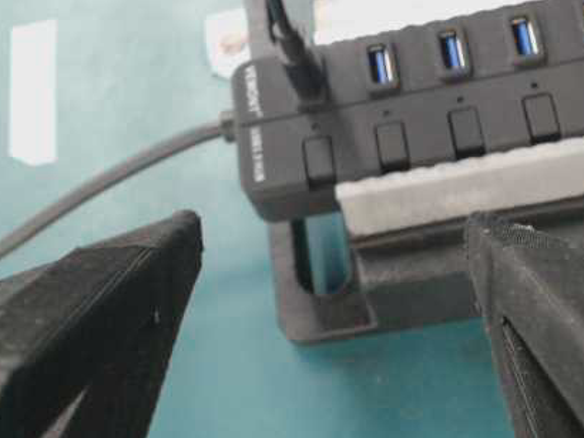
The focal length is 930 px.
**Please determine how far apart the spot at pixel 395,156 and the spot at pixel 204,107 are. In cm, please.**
about 10.9 centimeters

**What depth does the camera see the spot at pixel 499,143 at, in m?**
about 0.249 meters

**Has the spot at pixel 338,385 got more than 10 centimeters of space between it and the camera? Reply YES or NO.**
YES

